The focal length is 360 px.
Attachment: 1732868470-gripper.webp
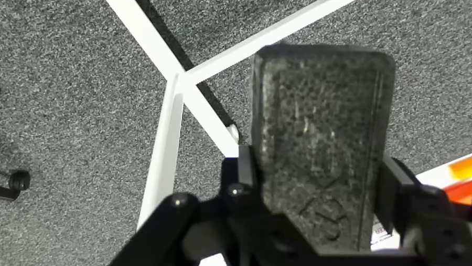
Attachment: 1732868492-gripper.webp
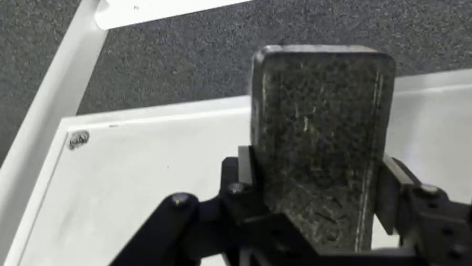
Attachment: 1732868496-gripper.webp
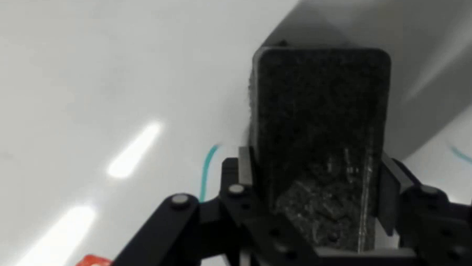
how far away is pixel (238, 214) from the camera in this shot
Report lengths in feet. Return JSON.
{"estimate_ft": 0.4}
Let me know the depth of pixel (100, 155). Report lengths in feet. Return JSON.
{"estimate_ft": 0.6}
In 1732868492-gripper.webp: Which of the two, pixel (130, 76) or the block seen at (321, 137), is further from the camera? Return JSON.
{"estimate": "pixel (130, 76)"}
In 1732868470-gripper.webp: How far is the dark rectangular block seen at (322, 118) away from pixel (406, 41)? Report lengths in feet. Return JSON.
{"estimate_ft": 3.6}
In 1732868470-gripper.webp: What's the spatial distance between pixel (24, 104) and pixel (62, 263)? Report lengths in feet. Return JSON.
{"estimate_ft": 2.8}
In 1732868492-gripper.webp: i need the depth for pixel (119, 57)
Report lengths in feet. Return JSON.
{"estimate_ft": 6.0}
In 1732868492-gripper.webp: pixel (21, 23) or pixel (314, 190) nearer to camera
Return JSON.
{"estimate": "pixel (314, 190)"}
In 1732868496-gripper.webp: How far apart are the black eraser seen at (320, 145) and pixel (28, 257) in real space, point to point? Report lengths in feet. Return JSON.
{"estimate_ft": 0.5}
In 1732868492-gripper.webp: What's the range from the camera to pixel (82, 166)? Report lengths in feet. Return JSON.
{"estimate_ft": 1.3}
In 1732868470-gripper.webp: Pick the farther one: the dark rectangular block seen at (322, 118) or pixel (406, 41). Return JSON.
{"estimate": "pixel (406, 41)"}
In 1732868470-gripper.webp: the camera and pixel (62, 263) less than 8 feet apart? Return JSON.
{"estimate": true}
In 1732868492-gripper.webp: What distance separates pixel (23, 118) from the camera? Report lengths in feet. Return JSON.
{"estimate_ft": 8.0}
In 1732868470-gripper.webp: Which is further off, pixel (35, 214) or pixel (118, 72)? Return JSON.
{"estimate": "pixel (35, 214)"}
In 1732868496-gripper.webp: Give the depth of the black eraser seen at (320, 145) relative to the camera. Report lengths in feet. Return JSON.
{"estimate_ft": 0.5}
